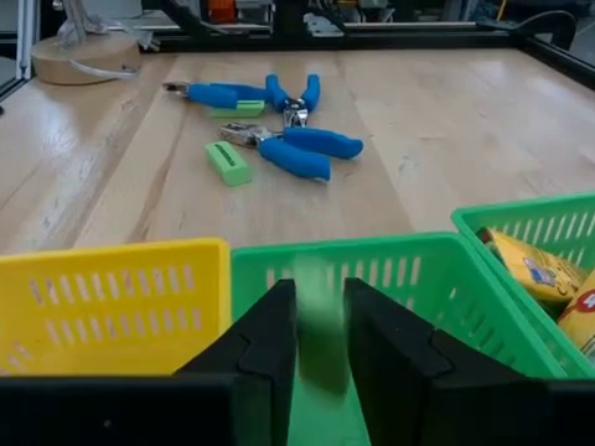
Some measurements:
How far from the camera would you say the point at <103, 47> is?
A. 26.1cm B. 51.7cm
B.
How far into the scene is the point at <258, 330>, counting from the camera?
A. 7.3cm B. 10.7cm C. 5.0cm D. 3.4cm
A.
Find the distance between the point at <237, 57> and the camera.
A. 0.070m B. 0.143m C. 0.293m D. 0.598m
D.
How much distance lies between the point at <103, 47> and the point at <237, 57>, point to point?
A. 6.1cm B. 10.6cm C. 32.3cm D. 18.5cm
D.
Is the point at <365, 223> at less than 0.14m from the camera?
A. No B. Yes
A.
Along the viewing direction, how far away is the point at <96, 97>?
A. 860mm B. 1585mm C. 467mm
C.
